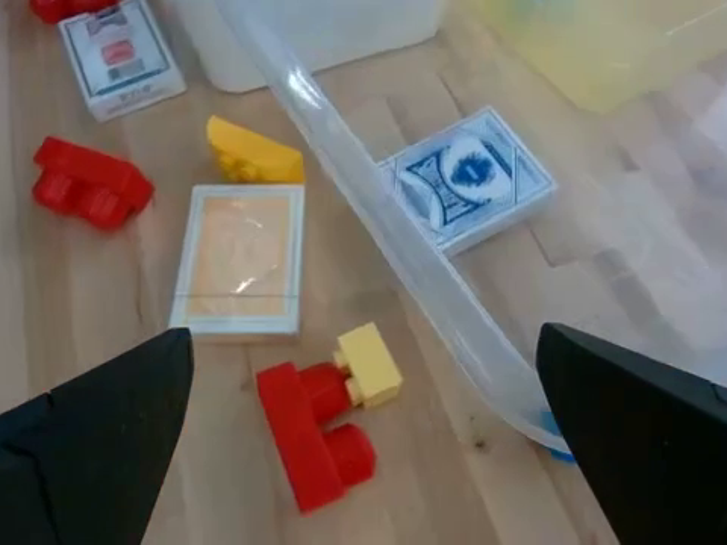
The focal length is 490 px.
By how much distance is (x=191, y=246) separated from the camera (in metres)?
0.27

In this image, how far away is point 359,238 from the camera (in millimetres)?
293

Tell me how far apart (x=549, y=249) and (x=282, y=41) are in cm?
20.6

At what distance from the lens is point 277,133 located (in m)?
0.33

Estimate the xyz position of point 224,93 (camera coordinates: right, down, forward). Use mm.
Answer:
(-99, -127, 344)

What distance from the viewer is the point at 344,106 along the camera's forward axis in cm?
33.8

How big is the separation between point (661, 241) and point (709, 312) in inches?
1.82

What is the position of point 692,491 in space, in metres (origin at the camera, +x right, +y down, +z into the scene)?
(0.046, 0.031, 0.072)

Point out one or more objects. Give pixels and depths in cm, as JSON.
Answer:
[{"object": "blue card pack", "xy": [473, 177], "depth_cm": 28.6}]

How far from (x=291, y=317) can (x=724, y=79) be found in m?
0.34

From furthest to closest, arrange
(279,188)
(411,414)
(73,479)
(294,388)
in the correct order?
(279,188) > (411,414) > (294,388) > (73,479)

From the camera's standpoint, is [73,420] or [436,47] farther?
[436,47]

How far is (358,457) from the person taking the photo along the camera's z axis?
22.1 centimetres

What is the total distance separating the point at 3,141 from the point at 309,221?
22.4 cm

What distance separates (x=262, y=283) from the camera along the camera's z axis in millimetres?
260

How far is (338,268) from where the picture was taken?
0.933ft

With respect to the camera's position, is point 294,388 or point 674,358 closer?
point 294,388

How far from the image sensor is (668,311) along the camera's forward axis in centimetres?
27.7
